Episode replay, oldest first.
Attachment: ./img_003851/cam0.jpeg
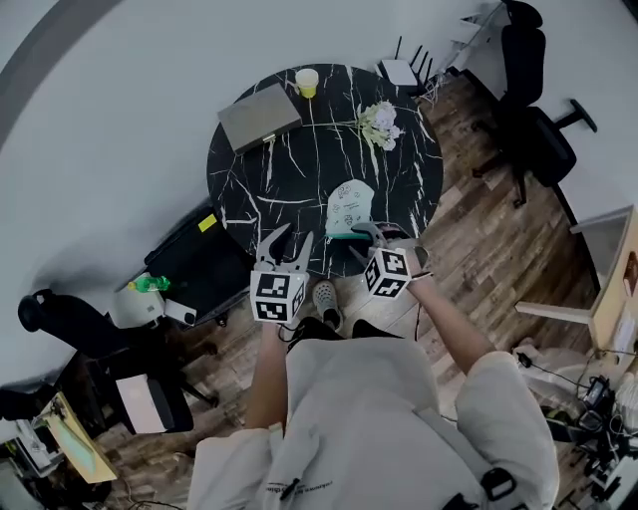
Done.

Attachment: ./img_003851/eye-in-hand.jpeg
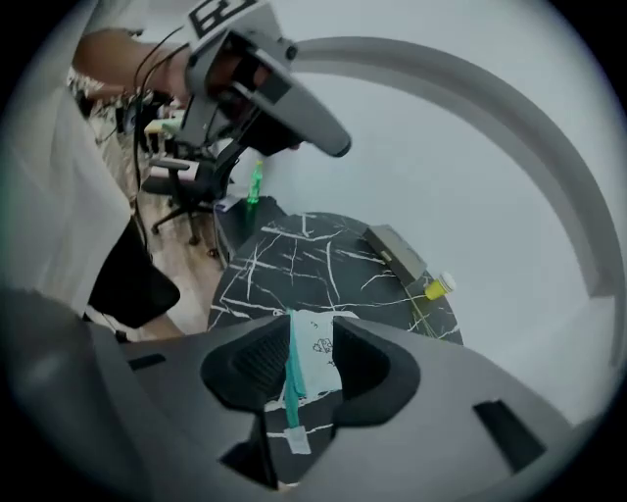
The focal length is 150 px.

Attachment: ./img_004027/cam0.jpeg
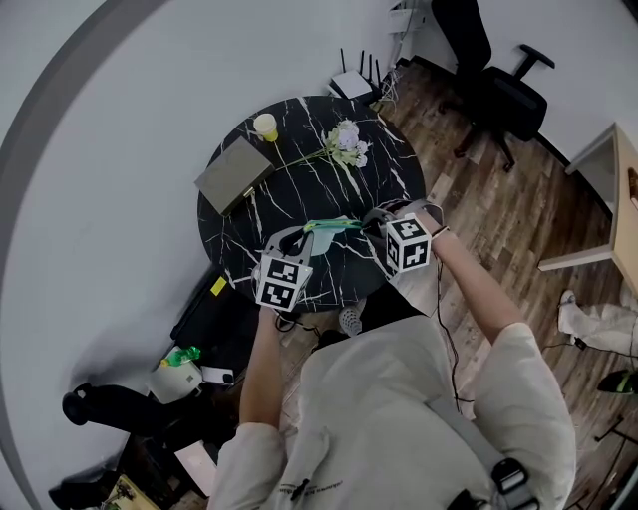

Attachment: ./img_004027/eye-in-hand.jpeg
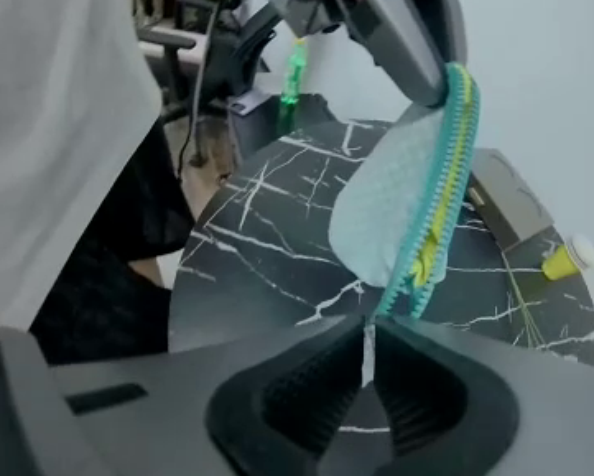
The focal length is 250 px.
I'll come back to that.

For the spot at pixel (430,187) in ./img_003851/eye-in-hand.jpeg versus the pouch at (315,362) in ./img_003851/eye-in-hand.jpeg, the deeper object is the spot at pixel (430,187) in ./img_003851/eye-in-hand.jpeg.
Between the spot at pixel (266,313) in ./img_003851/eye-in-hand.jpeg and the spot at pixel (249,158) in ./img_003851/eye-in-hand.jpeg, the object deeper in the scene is the spot at pixel (249,158) in ./img_003851/eye-in-hand.jpeg.
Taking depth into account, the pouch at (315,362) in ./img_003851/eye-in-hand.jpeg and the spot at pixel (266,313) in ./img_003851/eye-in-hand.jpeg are 113 mm apart.
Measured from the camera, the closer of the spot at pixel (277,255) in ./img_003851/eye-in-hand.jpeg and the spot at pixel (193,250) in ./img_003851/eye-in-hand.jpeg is the spot at pixel (277,255) in ./img_003851/eye-in-hand.jpeg.
